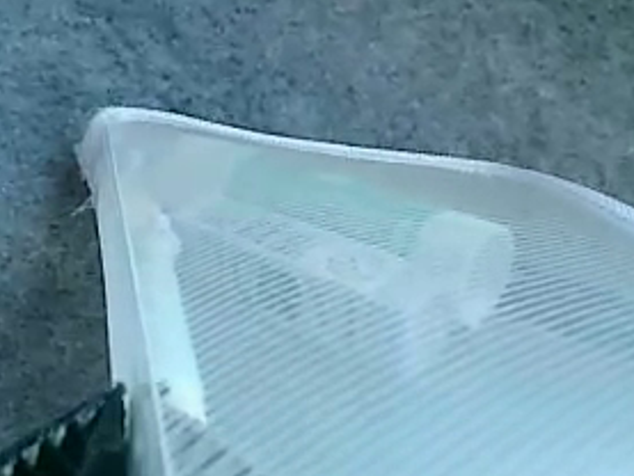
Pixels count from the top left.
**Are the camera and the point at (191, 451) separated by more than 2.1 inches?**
Yes

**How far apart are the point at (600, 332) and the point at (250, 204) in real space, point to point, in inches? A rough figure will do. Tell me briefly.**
Close to 4 inches.

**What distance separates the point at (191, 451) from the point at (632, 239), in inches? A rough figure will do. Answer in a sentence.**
They're about 8 inches apart.

